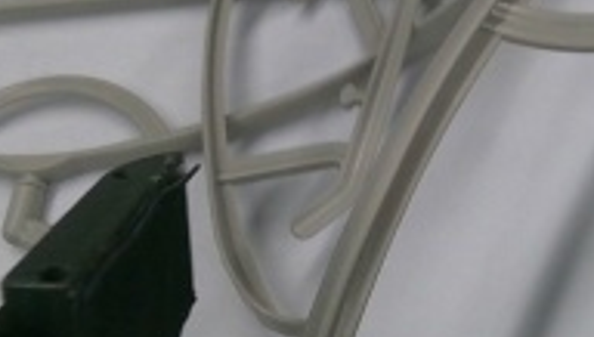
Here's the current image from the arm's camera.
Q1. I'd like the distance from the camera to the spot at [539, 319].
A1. approx. 0.222m

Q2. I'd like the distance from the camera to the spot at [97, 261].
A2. approx. 0.077m

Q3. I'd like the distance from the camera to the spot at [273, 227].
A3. approx. 0.263m

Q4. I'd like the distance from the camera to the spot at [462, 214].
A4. approx. 0.247m

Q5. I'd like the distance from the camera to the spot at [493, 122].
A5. approx. 0.263m

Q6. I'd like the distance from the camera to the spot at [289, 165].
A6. approx. 0.248m

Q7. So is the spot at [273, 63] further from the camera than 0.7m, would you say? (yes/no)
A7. no

